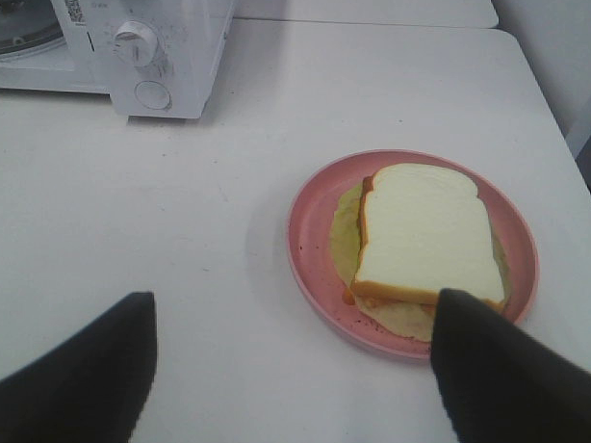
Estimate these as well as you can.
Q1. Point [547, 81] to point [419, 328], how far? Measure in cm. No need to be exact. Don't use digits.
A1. forty-three centimetres

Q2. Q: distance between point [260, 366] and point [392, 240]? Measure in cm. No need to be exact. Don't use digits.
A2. fourteen centimetres

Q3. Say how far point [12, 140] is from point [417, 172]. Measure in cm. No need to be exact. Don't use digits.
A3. forty-two centimetres

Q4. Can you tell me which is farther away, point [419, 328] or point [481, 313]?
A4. point [419, 328]

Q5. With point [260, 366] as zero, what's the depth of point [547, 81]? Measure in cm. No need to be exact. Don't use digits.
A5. twenty-six centimetres

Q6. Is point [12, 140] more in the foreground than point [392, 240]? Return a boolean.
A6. false

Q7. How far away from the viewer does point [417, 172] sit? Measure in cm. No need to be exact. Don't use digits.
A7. forty-two centimetres

